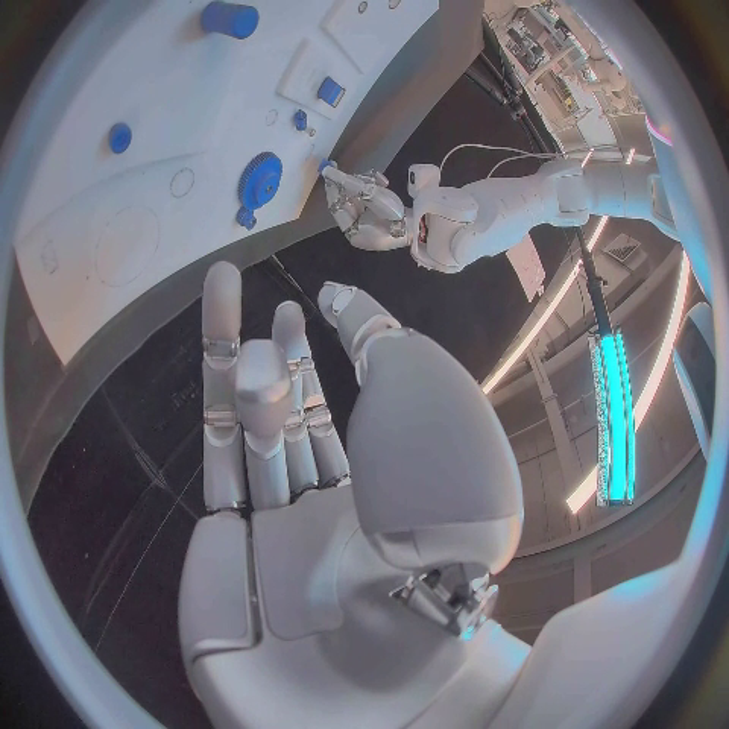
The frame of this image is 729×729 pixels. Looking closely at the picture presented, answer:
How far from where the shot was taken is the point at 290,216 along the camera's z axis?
331mm

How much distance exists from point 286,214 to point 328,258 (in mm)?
698

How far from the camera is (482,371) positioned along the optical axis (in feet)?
3.488

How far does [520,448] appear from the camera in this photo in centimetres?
213.6

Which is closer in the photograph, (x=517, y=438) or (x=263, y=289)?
(x=263, y=289)

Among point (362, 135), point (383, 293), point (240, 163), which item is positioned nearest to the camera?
point (240, 163)

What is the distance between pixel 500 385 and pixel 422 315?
2.572 m

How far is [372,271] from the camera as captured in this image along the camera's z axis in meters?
0.979

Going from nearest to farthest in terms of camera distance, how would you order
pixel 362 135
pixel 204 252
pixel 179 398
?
pixel 204 252 < pixel 362 135 < pixel 179 398

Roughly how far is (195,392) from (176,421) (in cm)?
10.4

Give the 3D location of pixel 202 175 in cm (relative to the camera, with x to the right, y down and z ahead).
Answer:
(-13.9, -13.6, 12.2)

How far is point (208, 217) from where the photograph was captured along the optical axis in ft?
0.538

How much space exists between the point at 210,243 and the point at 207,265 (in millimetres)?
34

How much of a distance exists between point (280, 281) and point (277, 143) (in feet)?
2.747

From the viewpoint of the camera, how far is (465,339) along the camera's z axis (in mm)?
1022

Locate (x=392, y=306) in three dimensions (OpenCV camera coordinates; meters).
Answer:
(0.179, -0.237, 1.010)

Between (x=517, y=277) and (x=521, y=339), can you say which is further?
(x=521, y=339)

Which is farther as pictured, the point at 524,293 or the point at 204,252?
the point at 524,293

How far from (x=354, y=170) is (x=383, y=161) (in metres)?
0.181

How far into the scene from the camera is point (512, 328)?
3.238 ft

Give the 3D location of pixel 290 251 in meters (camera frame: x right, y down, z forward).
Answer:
(-0.340, -0.465, 0.958)

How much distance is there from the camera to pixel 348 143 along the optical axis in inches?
11.39

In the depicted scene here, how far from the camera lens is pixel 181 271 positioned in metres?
0.174
